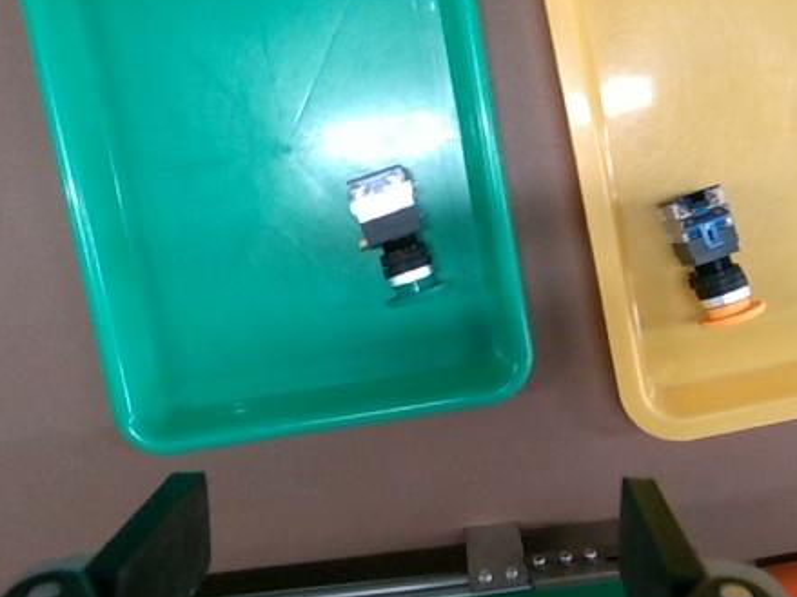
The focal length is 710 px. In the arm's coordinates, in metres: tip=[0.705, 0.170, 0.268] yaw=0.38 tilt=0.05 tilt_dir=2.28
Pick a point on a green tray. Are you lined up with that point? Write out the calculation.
Green tray: pixel (251, 9)
Where the gripper would land: (452, 308)
Error right in the picture ~ -0.117 m
Error up in the picture ~ 0.180 m
Picture right, in the arm's axes = (cos(yaw), sin(yaw)) = (cos(0.38), sin(0.38)) = (0.929, 0.371)
Picture up, in the arm's axes = (-sin(yaw), cos(yaw)) = (-0.371, 0.929)
Move = error right * picture right + error up * picture up = -0.117 * (0.929, 0.371) + 0.180 * (-0.371, 0.929) = (-0.175, 0.124) m
Goal = tip + move = (0.705, 0.170) + (-0.175, 0.124) = (0.530, 0.294) m
Distance to move = sqrt((-0.175)**2 + 0.124**2) = 0.214 m
Lined up (within 0.02 m)? 0.214 >= 0.02, so no
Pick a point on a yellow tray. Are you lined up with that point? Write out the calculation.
Yellow tray: pixel (792, 15)
Where the gripper would land: (452, 308)
Error right in the picture ~ 0.203 m
Error up in the picture ~ 0.173 m
Picture right, in the arm's axes = (cos(yaw), sin(yaw)) = (cos(0.38), sin(0.38)) = (0.929, 0.371)
Picture up, in the arm's axes = (-sin(yaw), cos(yaw)) = (-0.371, 0.929)
Move = error right * picture right + error up * picture up = 0.203 * (0.929, 0.371) + 0.173 * (-0.371, 0.929) = (0.124, 0.236) m
Goal = tip + move = (0.705, 0.170) + (0.124, 0.236) = (0.829, 0.406) m
Distance to move = sqrt(0.124**2 + 0.236**2) = 0.267 m
Lined up (within 0.02 m)? 0.267 >= 0.02, so no
